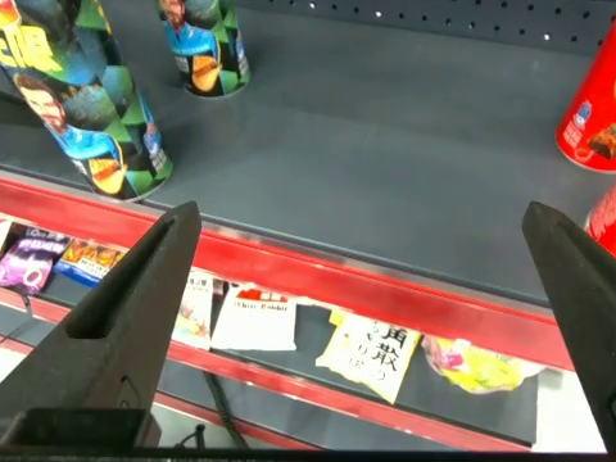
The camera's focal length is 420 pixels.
1. What's the depth of the spot at column 489, row 91 in this frame? (Unit: centimeters)
roughly 39.1 cm
2. The spot at column 235, row 114 or the spot at column 419, row 393, farther from camera?
the spot at column 419, row 393
3. Compare the spot at column 375, row 225 with the spot at column 54, row 297: which one is closer to the camera?
the spot at column 375, row 225
4. How far is the spot at column 288, row 370 from me, looking through this camera? (Unit: centimeters)
roughly 67.3 cm
5. Camera distance of the spot at column 209, row 188? (Unit: centimeters)
roughly 34.5 cm
6. What's the spatial distance between the spot at column 489, row 91 and the spot at column 209, row 188? (Unit: centimeters)
roughly 27.0 cm
7. Find the real distance, not the image one, between the spot at column 288, row 370 and the spot at column 375, row 225. (Unit: centimeters)
roughly 43.3 cm
